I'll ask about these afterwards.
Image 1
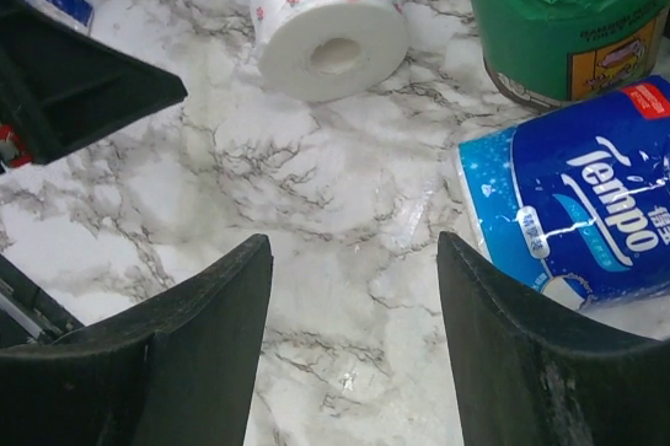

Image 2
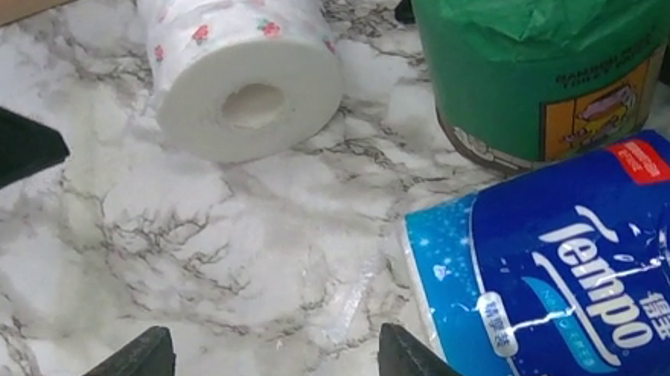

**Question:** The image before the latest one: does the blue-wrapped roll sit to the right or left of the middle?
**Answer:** right

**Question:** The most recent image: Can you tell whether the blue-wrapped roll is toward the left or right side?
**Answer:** right

